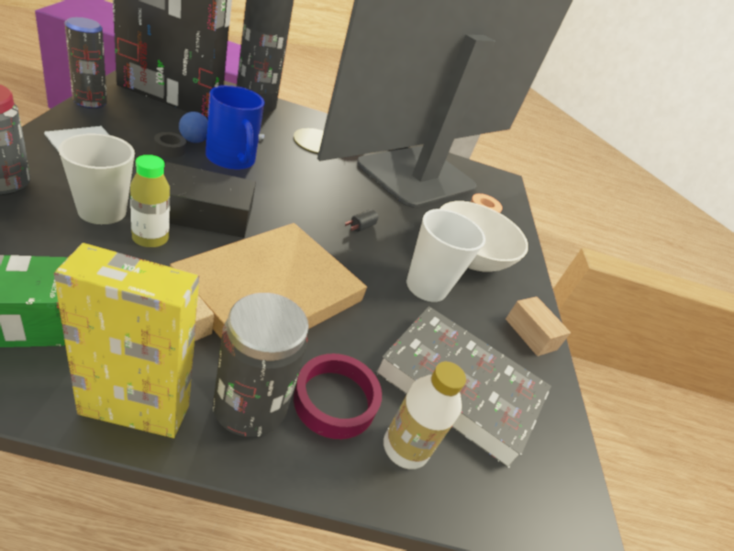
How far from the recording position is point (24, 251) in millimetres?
591

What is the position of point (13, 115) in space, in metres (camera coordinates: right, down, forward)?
(-0.430, -0.194, 0.605)

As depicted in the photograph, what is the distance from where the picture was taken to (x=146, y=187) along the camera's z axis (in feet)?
1.966

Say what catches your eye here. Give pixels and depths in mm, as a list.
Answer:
- box (208, 200): 679 mm
- jar (259, 363): 420 mm
- bottle (150, 203): 610 mm

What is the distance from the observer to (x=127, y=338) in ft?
1.275

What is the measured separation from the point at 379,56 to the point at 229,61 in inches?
54.36

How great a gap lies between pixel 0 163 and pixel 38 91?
1.819m

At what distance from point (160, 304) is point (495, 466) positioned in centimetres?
39.5

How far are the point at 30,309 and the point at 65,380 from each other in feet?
0.248

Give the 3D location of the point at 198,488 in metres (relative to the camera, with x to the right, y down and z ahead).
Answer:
(-0.152, 0.192, 0.451)

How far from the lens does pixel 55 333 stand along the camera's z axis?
0.499 metres

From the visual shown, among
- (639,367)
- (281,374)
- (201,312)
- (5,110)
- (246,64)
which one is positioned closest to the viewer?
(281,374)

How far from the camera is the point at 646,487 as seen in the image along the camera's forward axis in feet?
4.605

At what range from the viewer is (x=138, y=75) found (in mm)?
928

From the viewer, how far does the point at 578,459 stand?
587 mm

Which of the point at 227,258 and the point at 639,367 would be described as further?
the point at 639,367

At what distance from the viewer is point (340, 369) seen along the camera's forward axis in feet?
1.898

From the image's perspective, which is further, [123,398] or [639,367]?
[639,367]
